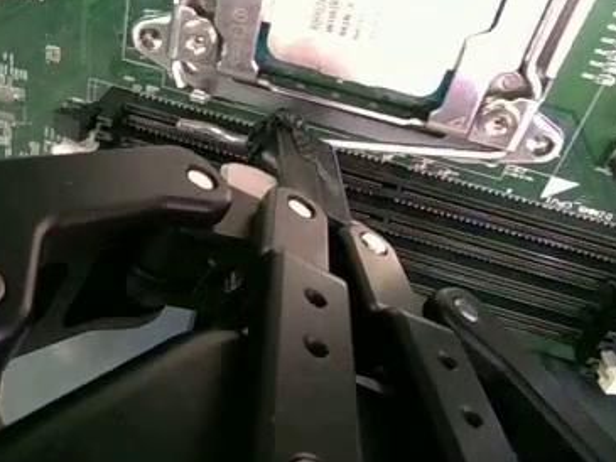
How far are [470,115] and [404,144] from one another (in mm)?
19

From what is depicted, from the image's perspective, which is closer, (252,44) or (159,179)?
(159,179)

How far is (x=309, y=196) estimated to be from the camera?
0.13 metres

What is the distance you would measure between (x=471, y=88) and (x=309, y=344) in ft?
0.27

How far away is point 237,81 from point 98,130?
0.118 feet

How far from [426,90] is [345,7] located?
26mm

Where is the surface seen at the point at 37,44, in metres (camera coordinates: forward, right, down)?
(0.162, -0.068, -0.047)

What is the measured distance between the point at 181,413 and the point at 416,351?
1.46 inches

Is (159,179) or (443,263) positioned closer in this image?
(159,179)

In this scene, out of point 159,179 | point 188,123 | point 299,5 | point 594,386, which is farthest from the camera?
point 594,386

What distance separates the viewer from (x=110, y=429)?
0.225 ft

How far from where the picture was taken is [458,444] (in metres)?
0.08

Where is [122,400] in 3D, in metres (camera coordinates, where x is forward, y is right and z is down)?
(0.073, -0.020, 0.019)

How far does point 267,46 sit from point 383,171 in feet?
0.14

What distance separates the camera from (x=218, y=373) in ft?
0.27

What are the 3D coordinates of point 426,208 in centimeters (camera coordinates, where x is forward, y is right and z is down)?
(17.3, 3.0, -0.6)

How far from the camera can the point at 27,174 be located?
9.0 centimetres

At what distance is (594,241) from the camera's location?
171 millimetres

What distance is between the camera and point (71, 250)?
91mm

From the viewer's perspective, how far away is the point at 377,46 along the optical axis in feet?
0.47

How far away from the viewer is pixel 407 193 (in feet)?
0.56

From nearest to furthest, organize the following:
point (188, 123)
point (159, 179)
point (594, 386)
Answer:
point (159, 179) < point (188, 123) < point (594, 386)

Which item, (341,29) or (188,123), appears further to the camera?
(188,123)
